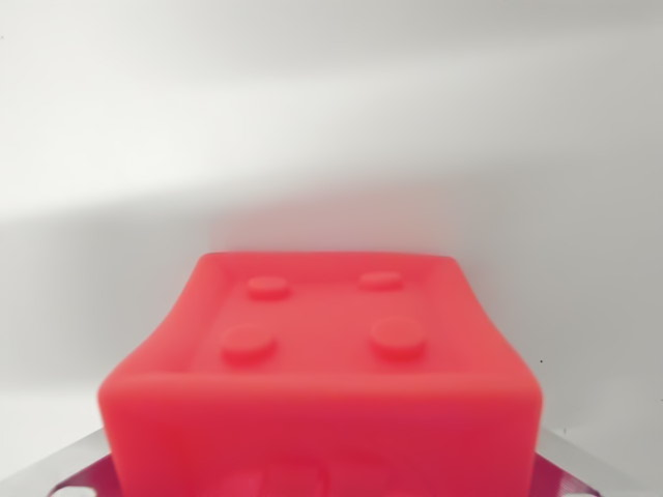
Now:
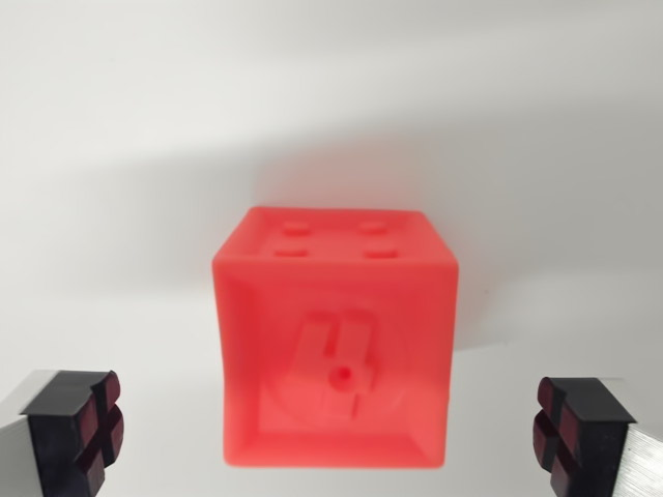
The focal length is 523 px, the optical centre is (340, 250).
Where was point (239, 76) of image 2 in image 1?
[182, 65]
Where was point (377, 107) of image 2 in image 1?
[386, 111]
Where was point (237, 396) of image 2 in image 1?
out of view
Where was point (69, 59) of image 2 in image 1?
out of view
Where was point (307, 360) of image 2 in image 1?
out of view
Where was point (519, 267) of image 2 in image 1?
[587, 337]
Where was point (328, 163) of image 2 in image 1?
[316, 192]
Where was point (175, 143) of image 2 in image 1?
[92, 164]
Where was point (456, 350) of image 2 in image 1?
hidden
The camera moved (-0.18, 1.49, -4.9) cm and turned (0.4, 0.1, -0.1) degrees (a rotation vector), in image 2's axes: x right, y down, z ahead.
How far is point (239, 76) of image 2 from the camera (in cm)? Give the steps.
Same point in image 1: (182, 65)
Lens distortion: small
Without the rotation = (182, 65) rotated by (-0.4, -0.1, 0.1) degrees = (182, 69)
Disparity in x = 182 - 239 = -57 px
Pixels from centre = 182 - 340 = -158 px
Depth = (focal length × move right - pixels from centre × move ahead) / disparity = (523 × (-0.18) - (-158) × (-4.9)) / (-57) = (-94.14 - 774.2) / (-57) = -868.34 / (-57) = 15.2 cm
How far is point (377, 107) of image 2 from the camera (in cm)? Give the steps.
Same point in image 1: (386, 111)
Lens distortion: small
Without the rotation = (386, 111) rotated by (-0.4, -0.1, 0.1) degrees = (385, 115)
Disparity in x = 385 - 377 = 8 px, too small to triangulate
Depth by eye ≈ 15.4 cm
